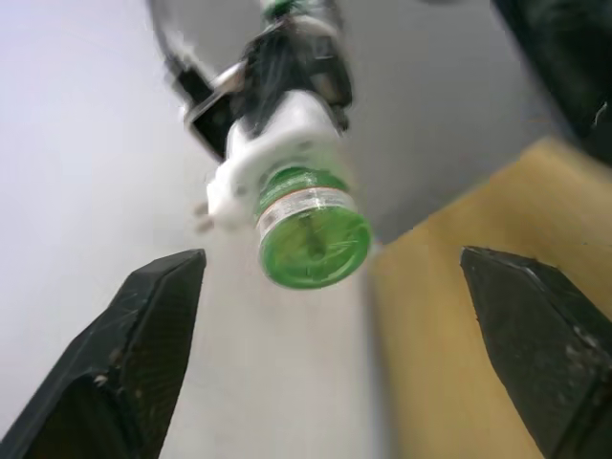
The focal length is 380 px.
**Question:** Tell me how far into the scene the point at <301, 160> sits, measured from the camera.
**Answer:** ~15.4cm

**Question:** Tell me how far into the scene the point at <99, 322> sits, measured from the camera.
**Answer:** ~6.4cm

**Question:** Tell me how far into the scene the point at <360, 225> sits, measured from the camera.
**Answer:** ~14.2cm

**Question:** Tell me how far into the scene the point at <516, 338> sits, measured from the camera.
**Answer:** ~7.6cm

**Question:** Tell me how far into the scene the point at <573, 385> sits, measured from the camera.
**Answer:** ~6.2cm

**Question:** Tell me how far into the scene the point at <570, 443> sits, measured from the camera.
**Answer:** ~6.3cm

